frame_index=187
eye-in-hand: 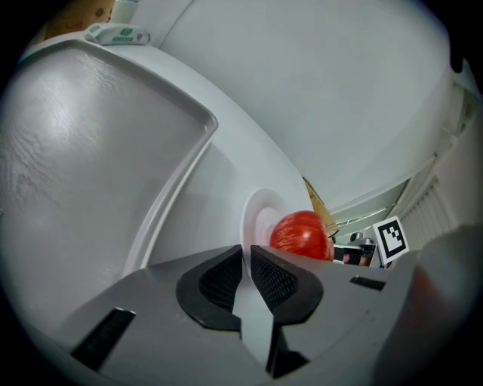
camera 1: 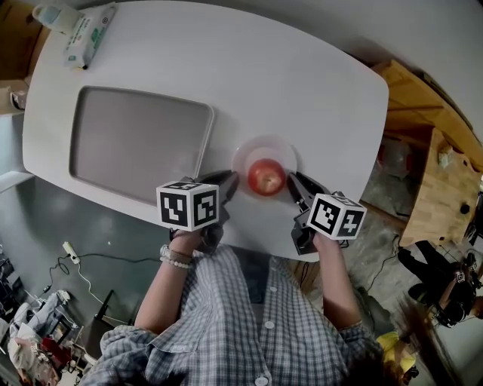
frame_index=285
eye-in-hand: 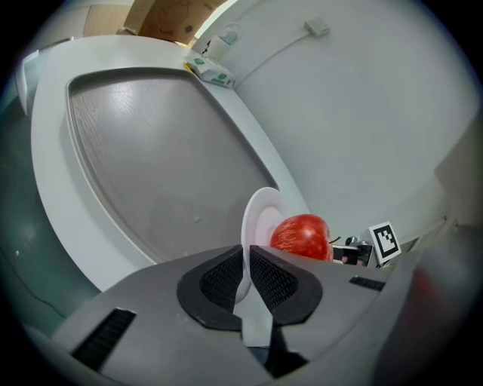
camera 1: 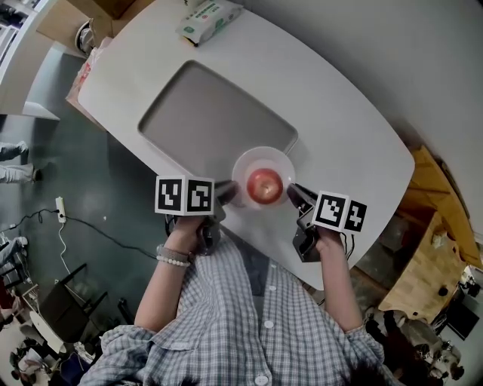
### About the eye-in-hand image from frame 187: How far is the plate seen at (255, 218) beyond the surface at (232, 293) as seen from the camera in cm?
6.4 centimeters

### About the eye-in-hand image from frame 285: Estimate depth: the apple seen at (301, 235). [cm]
11.1 centimeters

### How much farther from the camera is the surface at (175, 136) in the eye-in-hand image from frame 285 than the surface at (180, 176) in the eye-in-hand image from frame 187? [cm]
5.2 centimeters

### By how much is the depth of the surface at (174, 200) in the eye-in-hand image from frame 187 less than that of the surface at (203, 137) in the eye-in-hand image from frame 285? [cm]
9.1 centimeters

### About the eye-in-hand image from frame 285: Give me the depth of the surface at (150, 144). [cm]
11.2 centimeters

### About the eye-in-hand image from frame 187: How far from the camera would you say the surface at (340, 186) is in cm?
84.8 centimeters

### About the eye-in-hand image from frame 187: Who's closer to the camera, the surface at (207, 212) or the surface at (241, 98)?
the surface at (207, 212)

